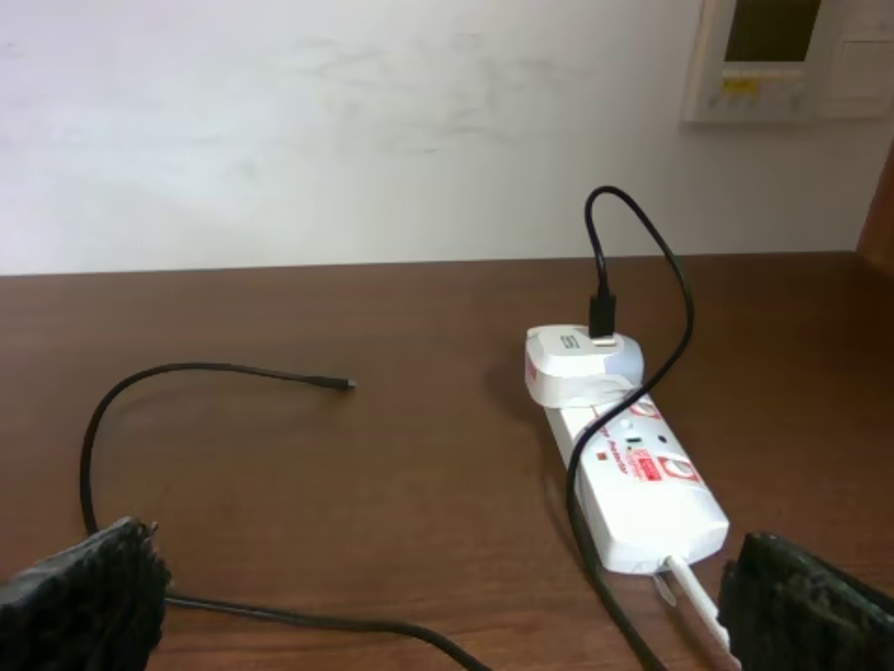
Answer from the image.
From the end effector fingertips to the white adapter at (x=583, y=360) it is 28.2 cm.
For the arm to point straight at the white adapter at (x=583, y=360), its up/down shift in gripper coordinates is 9.5 cm down.
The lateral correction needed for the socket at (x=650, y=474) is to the right.
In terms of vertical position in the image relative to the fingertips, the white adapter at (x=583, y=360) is further up.
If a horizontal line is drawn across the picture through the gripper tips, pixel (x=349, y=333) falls above it.
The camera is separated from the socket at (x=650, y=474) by 32.0 cm.
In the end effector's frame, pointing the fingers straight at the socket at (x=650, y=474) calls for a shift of 10.6 cm right and 12.9 cm down.
